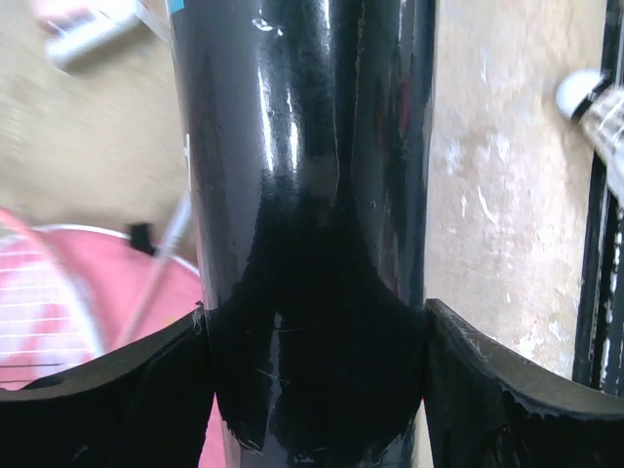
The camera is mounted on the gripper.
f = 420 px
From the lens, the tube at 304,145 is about 8.6 cm away.
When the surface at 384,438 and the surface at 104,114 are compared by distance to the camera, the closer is the surface at 384,438.
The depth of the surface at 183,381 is 11.1 cm.
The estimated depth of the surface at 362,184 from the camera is 8.9 cm.
